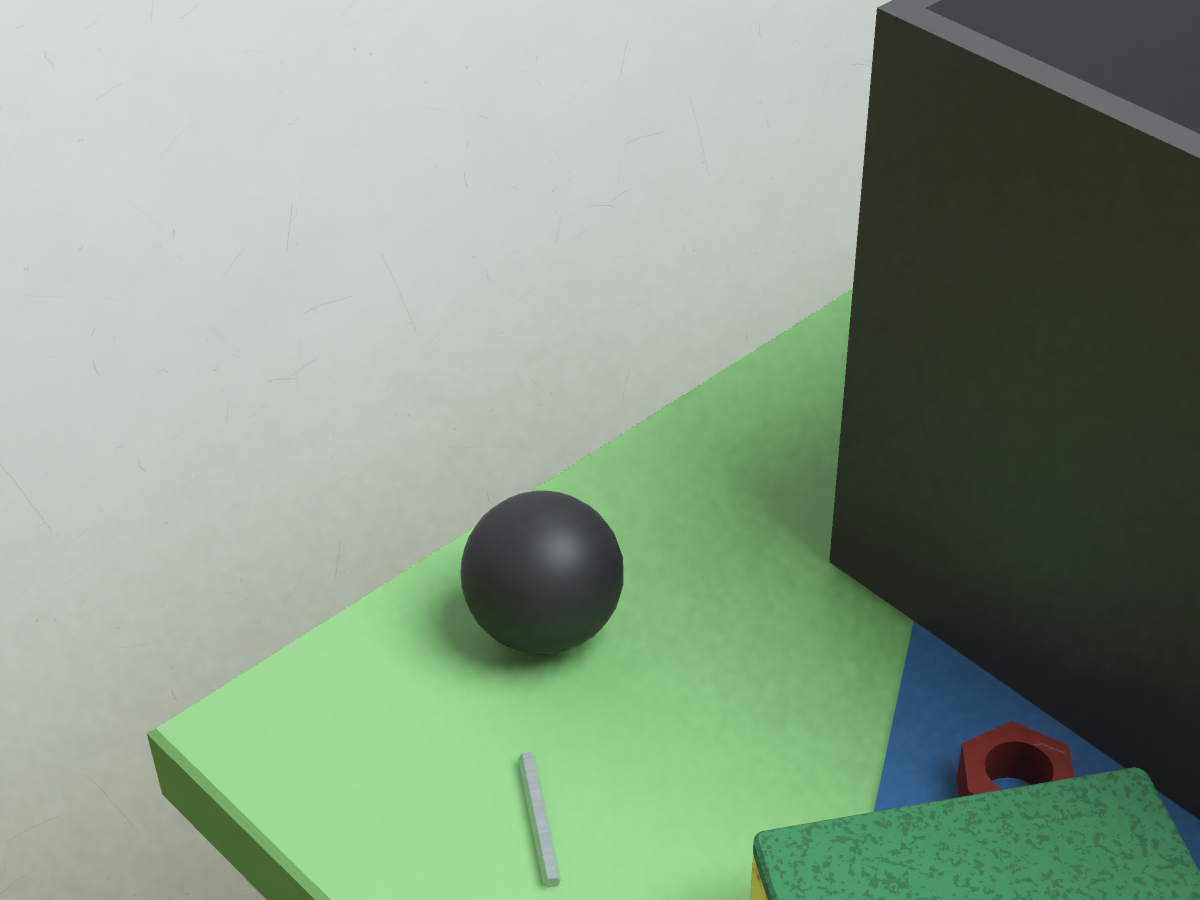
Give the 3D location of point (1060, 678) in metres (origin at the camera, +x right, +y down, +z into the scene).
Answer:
(0.115, 0.057, 0.483)

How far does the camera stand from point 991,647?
499mm

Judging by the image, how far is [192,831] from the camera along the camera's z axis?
39.65 inches

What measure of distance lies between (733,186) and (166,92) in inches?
15.33

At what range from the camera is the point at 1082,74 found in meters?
0.486

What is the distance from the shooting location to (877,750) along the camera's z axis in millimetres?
487

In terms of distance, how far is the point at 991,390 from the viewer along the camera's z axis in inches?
17.88

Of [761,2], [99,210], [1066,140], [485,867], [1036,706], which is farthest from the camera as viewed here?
[761,2]

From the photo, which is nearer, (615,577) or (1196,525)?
(1196,525)

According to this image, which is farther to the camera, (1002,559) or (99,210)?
(99,210)

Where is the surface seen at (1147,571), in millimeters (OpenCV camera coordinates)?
(125, 28, 442)

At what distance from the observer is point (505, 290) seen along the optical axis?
3.201 ft

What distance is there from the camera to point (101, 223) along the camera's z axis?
77.8cm

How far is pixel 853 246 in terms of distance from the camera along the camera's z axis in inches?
46.85

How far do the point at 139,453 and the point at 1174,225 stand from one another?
56.4cm

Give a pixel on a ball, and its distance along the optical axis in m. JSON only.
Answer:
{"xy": [542, 572], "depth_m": 0.486}

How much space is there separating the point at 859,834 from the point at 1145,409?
11.1cm

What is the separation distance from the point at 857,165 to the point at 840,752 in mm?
712
